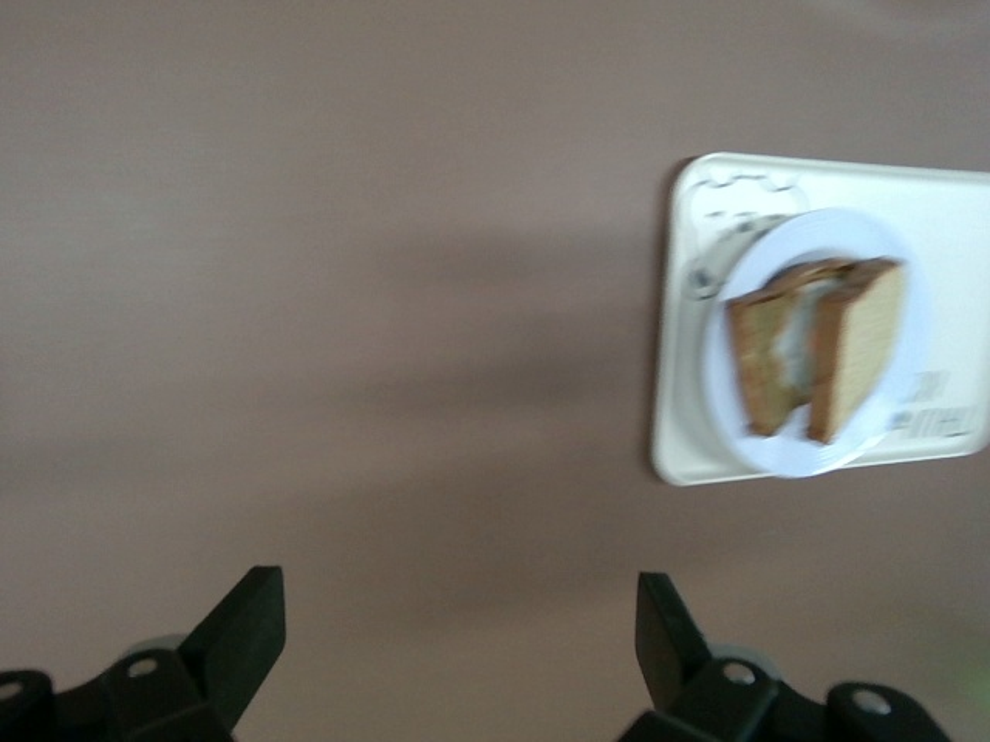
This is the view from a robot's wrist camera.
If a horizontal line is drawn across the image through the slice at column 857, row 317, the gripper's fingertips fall below it.
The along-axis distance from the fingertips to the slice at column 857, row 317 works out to 25.5 cm.
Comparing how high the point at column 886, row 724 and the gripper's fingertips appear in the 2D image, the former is lower.
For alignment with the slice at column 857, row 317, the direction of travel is right.
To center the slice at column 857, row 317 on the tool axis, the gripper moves 25.7 cm right and 8.2 cm up.
